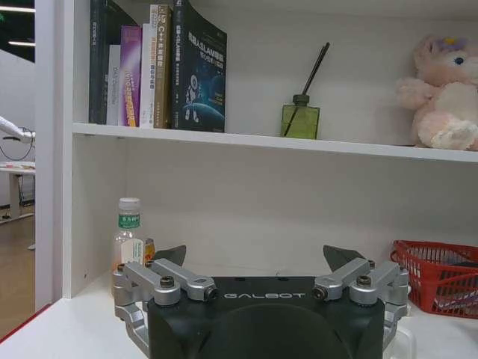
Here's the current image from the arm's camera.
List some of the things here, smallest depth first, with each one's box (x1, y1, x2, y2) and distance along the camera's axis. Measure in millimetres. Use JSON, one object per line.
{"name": "white table", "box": [0, 273, 478, 359], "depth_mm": 492}
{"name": "white book", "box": [149, 4, 159, 127], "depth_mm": 532}
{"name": "brown book", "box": [154, 5, 172, 129], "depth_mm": 562}
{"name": "clear plastic bottle", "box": [112, 197, 144, 270], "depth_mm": 568}
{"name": "black book", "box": [89, 0, 137, 124], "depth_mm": 579}
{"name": "white book", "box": [140, 23, 154, 129], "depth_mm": 580}
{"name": "purple book", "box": [119, 25, 142, 127], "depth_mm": 588}
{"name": "red plastic basket", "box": [391, 241, 478, 319], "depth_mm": 590}
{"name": "white book", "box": [107, 45, 120, 126], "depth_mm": 593}
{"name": "black book", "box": [171, 0, 227, 132], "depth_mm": 625}
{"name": "pink plush toy", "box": [397, 36, 478, 151], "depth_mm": 627}
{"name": "green glass diffuser bottle", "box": [281, 94, 320, 139], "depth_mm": 706}
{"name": "white table", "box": [0, 162, 36, 224], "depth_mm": 2804}

